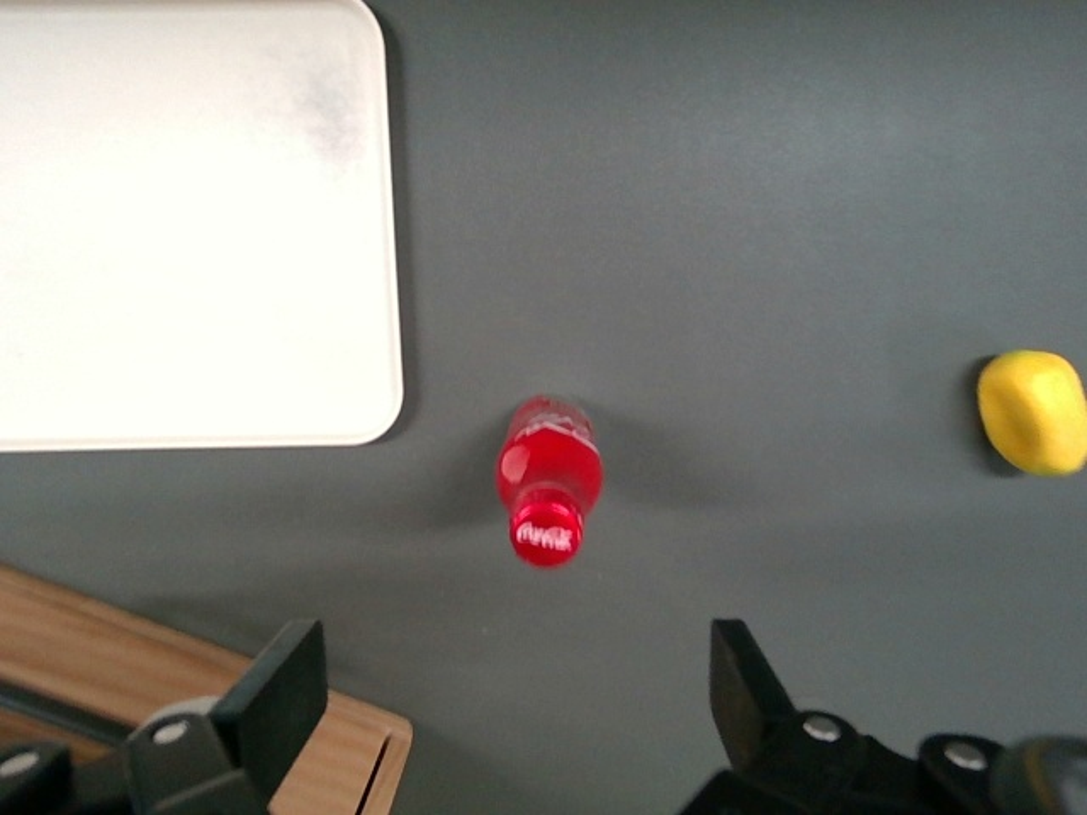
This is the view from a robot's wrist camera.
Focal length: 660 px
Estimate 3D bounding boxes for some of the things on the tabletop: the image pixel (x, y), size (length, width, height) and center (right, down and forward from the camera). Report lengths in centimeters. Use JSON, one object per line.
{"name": "red bottle", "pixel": [549, 474], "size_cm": [4.7, 4.2, 18.3], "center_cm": [0.2, 2.2, 32.9]}

